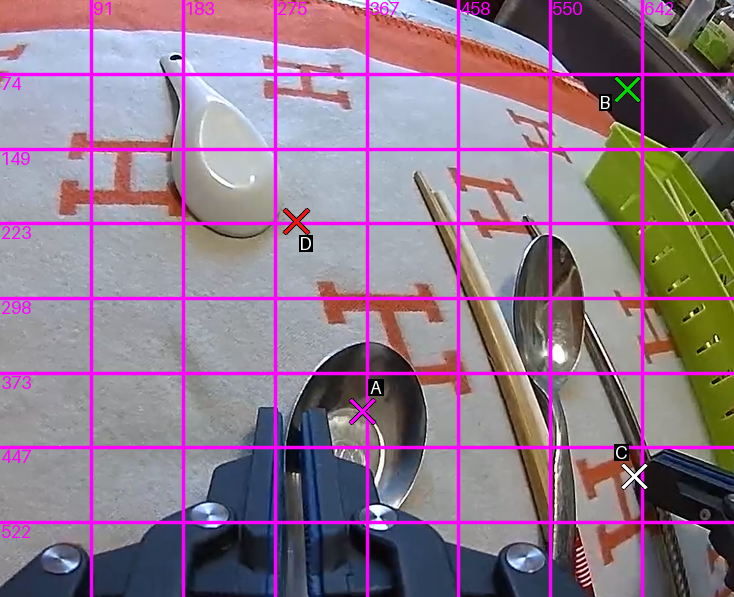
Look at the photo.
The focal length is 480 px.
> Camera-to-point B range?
68.7 cm
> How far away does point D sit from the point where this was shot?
17.2 cm
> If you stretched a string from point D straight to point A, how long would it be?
7.5 cm
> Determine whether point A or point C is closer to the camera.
point A
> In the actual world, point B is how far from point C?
75.6 cm
